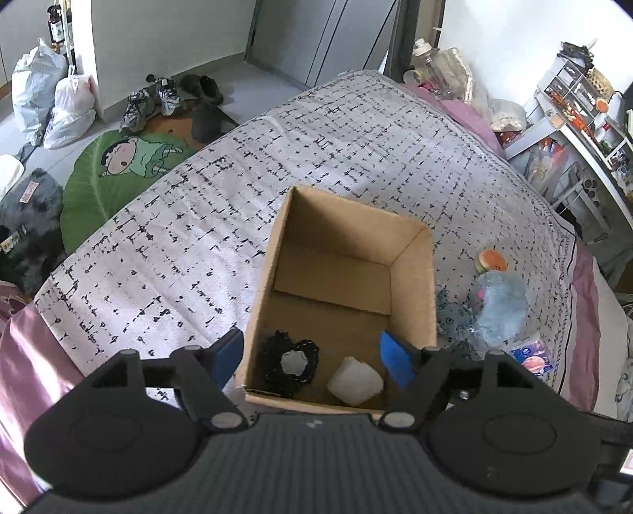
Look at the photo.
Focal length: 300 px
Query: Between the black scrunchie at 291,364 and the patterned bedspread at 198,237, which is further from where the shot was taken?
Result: The patterned bedspread
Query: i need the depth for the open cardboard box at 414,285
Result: 30.5 cm
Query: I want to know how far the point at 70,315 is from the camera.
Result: 23.7 cm
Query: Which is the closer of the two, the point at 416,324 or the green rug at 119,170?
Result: The point at 416,324
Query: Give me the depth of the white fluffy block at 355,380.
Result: 26.4 cm
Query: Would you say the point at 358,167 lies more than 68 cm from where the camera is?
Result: No
